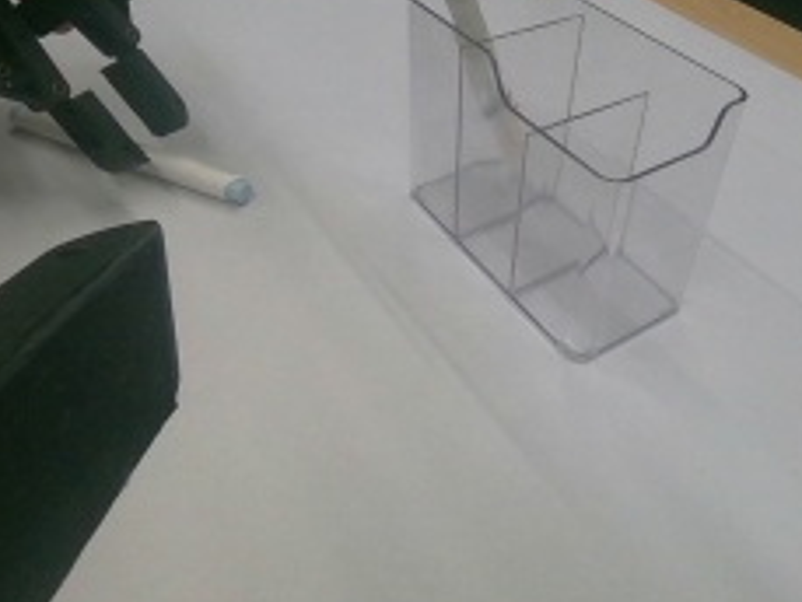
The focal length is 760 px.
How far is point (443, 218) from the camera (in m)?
0.345
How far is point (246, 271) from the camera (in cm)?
32.2
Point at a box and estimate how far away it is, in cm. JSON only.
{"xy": [576, 120], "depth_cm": 27.3}
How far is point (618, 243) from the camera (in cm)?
25.3
